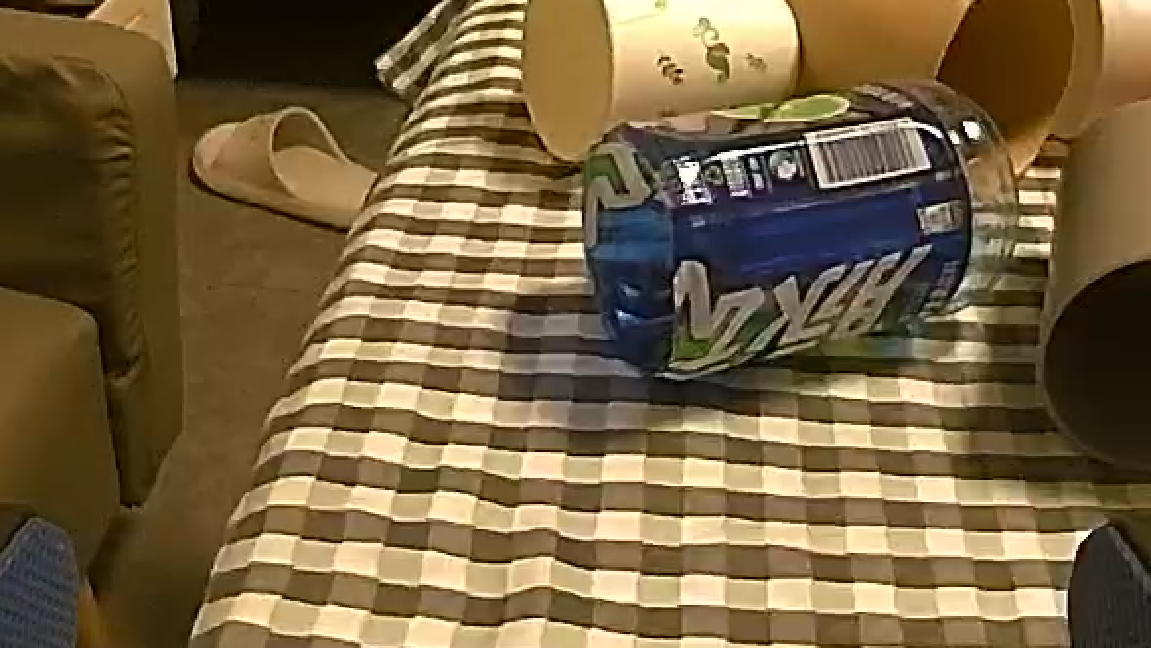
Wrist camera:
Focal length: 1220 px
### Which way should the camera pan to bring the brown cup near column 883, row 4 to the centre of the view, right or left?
right

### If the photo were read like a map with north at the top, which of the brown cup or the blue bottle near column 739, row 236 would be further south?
the blue bottle

